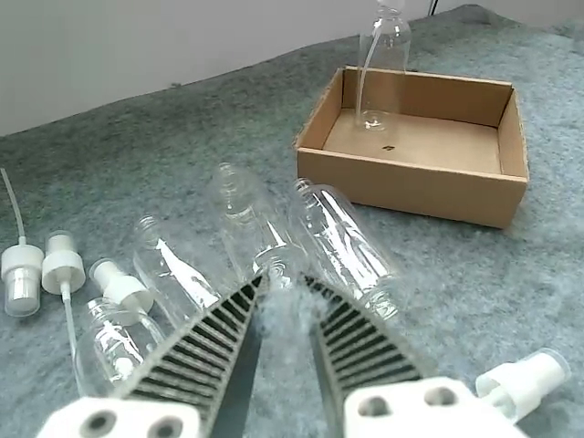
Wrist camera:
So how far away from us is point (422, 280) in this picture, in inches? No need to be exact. ~10 inches
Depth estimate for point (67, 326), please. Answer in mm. ~227 millimeters
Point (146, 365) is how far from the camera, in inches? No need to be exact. ~4 inches
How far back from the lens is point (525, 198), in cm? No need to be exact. ~31 centimeters
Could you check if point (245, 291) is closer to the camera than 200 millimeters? Yes
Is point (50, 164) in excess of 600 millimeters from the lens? No
